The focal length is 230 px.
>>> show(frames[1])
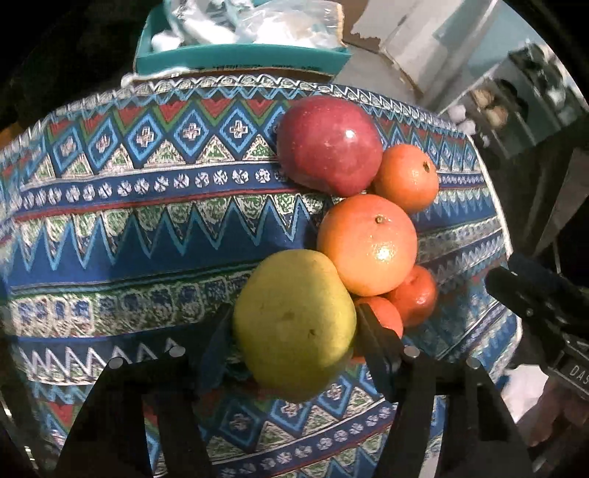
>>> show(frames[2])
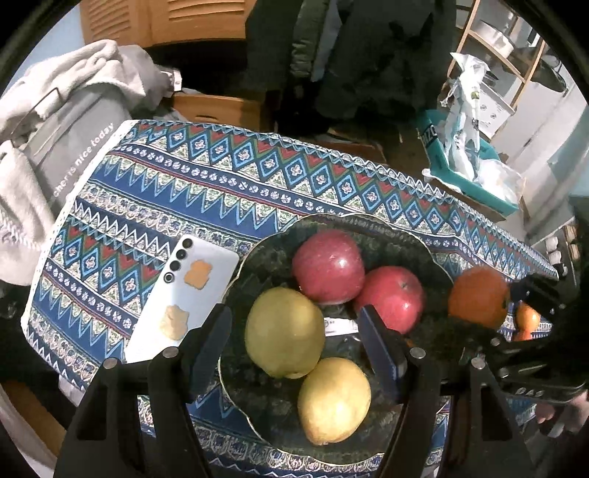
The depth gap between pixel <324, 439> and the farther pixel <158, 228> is 11 centimetres.
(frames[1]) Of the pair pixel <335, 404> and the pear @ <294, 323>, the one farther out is pixel <335, 404>.
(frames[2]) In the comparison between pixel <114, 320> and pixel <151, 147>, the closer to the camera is pixel <114, 320>.
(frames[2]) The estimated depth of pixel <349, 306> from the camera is 23 centimetres.
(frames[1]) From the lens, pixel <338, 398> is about 14 centimetres away.
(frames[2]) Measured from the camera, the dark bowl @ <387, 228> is 23 centimetres away.
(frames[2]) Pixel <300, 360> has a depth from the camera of 16 centimetres.
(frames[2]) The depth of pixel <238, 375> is 18 centimetres.
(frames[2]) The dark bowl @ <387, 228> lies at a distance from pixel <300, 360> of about 16 centimetres.
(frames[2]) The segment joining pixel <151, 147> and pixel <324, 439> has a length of 39 centimetres.
